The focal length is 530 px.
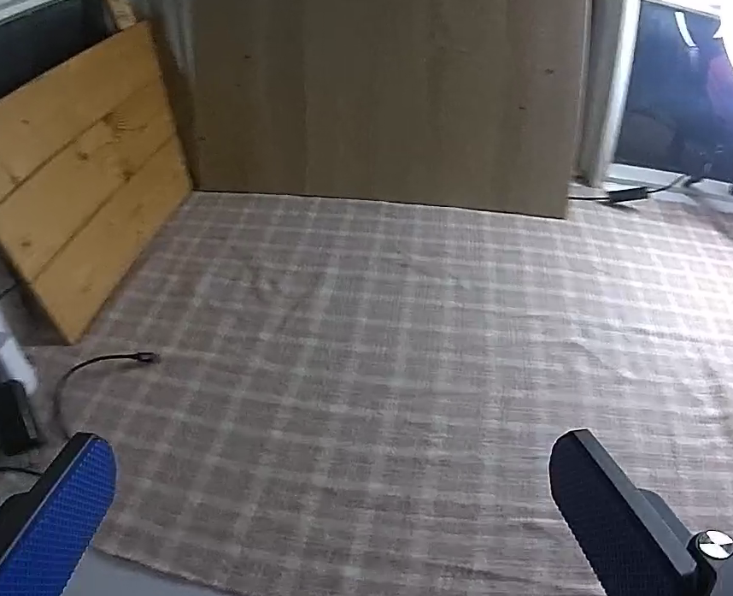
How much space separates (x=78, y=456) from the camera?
0.09 meters

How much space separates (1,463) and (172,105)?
0.57 meters

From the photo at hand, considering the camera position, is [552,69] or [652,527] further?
[552,69]

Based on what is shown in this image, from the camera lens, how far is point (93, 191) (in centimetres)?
57.3

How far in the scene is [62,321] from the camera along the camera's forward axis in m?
0.52

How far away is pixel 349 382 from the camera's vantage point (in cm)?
50.2

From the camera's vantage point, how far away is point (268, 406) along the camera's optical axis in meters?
0.48

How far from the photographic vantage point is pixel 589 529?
91 mm

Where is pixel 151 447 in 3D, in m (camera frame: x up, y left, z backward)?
(-0.139, 0.195, -0.440)

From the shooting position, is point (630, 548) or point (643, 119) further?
point (643, 119)

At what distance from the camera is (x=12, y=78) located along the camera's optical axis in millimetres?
491

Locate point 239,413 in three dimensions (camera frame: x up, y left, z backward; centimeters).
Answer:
(-10.9, 11.7, -47.3)

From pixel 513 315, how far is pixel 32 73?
0.66 metres

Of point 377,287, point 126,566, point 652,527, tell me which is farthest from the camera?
point 377,287

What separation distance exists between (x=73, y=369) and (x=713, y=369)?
706mm

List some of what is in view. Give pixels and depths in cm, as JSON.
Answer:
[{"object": "plaid cloth", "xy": [384, 368], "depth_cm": 51.7}]

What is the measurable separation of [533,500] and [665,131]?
26.45 inches

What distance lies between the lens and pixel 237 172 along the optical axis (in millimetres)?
762
